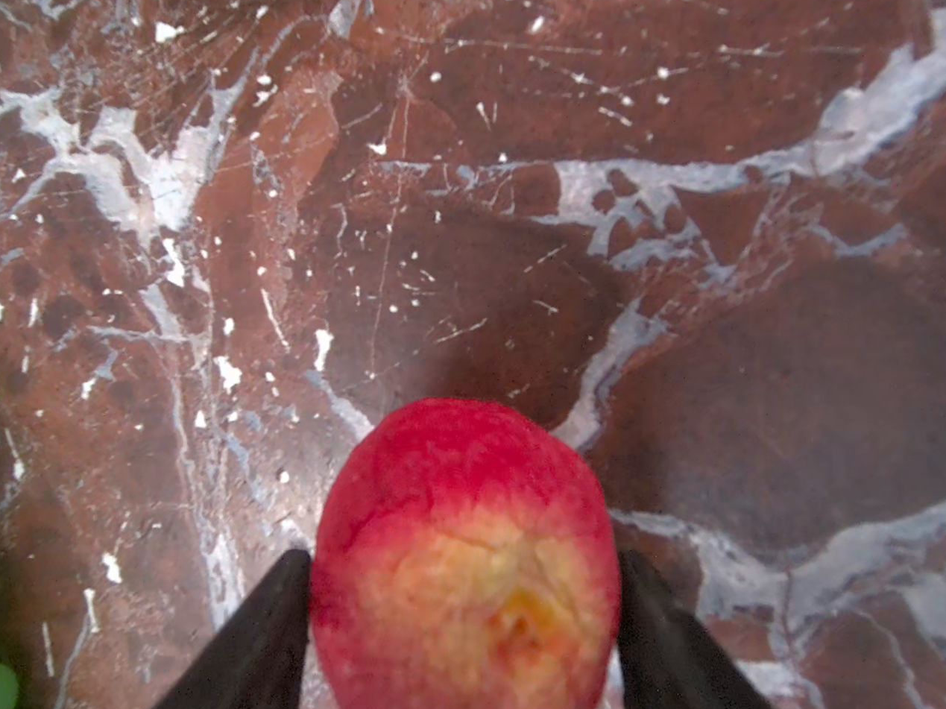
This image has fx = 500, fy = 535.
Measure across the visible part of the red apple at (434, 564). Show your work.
True size ≈ 5.0 cm
Opposite edges: (314, 564), (616, 564)
Apparent size = 616 - 314 = 302 px
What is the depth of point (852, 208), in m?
0.105
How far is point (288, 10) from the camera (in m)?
0.128
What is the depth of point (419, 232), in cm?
12.4
